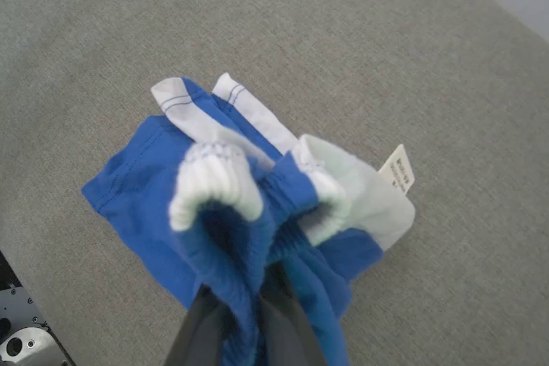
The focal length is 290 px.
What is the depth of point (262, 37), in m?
0.246
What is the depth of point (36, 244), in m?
0.247
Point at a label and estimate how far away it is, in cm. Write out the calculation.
Location: (397, 170)
Edge pixels: (388, 157), (414, 177)
Size in the image = sqrt((414 - 388)**2 + (177 - 157)**2) = 33 px
Physical size ~ 2.4 cm
Depth = focal length * physical size / size in the image = 290 * 2.4 / 33 = 21.1 cm
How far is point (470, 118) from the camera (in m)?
0.226
